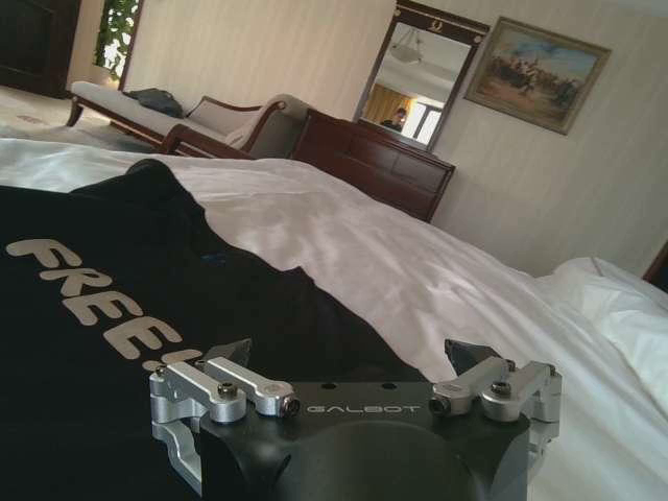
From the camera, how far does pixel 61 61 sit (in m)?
4.117

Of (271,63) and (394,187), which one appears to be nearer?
(394,187)

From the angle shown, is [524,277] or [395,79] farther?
[395,79]

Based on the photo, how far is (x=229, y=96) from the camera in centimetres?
364.4

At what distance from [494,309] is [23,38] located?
4872 mm

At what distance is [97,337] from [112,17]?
17.103 ft

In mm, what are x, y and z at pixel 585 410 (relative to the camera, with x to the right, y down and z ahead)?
(294, 181, 464)

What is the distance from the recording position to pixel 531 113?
2.968 meters

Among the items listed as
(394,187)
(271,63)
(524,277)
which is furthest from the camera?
(271,63)

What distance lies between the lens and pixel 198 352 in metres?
0.319

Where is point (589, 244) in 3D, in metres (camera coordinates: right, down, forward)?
(1.927, -0.062, 3.003)

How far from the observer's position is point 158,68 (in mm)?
3807

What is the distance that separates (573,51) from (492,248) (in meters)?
1.490

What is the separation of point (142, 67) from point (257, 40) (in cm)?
121.6

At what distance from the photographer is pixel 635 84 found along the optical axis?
2764mm

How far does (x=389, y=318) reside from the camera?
504 millimetres

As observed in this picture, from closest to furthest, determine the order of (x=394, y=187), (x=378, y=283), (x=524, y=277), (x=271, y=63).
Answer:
1. (x=378, y=283)
2. (x=524, y=277)
3. (x=394, y=187)
4. (x=271, y=63)

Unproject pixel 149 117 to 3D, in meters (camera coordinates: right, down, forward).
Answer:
(-1.378, -1.046, 3.127)

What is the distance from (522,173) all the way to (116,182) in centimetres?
316.4

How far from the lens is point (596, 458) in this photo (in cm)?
37.9

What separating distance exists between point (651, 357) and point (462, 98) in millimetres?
2823

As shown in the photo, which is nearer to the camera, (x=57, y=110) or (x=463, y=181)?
(x=463, y=181)

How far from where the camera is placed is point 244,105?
3.617m
